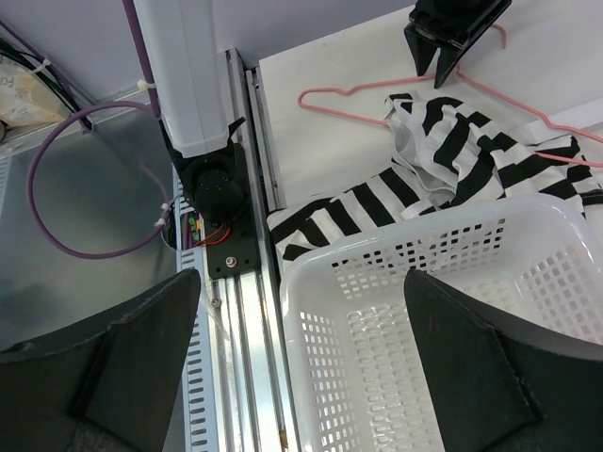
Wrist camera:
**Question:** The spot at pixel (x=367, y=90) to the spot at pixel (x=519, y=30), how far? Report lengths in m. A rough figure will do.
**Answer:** About 0.22 m.

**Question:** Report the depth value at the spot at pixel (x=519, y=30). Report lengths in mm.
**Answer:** About 506 mm.

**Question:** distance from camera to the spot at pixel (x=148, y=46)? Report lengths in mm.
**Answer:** About 284 mm.

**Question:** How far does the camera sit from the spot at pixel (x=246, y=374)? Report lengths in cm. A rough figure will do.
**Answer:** About 42 cm.

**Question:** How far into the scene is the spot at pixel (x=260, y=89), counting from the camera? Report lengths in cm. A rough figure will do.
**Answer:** About 61 cm.

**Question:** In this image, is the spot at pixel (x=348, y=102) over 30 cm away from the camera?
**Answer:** Yes.

